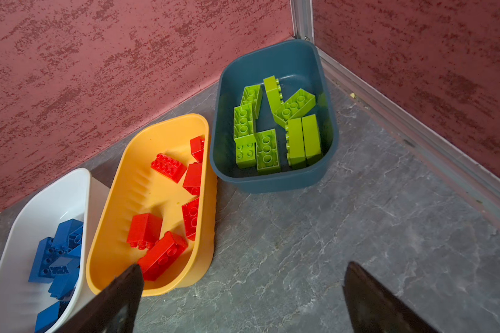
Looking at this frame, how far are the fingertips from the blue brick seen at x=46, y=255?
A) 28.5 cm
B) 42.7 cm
B
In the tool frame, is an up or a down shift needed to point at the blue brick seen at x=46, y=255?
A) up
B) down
B
